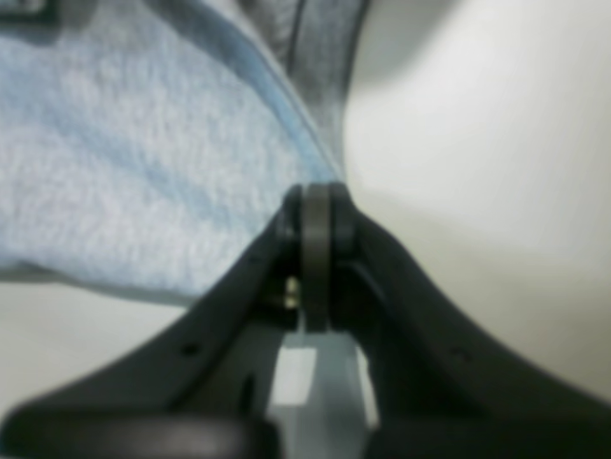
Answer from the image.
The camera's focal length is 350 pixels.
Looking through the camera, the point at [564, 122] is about 10.4 centimeters away.
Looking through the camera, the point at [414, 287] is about 7.3 centimeters away.
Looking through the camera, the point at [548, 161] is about 10.5 centimeters away.
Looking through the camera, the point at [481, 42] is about 10.5 centimeters away.
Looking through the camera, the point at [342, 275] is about 9.1 centimeters away.
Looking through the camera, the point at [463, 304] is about 11.1 centimeters away.
